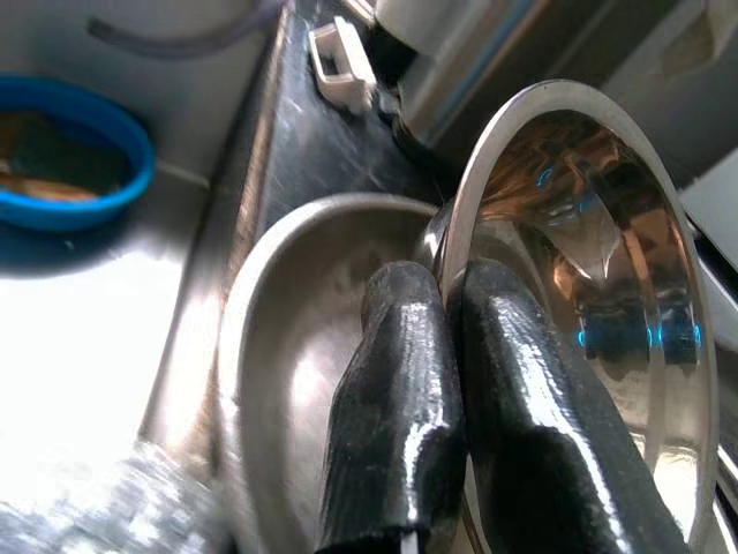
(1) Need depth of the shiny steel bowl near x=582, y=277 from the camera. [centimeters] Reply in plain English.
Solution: The distance from the camera to the shiny steel bowl near x=582, y=277 is 18.4 cm.
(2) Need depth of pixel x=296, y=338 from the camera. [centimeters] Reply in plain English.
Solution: The distance from the camera to pixel x=296, y=338 is 14.3 cm.
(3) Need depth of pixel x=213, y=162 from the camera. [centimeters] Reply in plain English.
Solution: The distance from the camera to pixel x=213, y=162 is 48.0 cm.
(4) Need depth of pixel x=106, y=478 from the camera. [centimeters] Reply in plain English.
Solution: The distance from the camera to pixel x=106, y=478 is 8.1 cm.
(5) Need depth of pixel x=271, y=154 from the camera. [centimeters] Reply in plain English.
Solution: The distance from the camera to pixel x=271, y=154 is 21.8 cm.
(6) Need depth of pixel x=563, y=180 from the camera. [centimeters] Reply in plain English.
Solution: The distance from the camera to pixel x=563, y=180 is 16.3 cm.
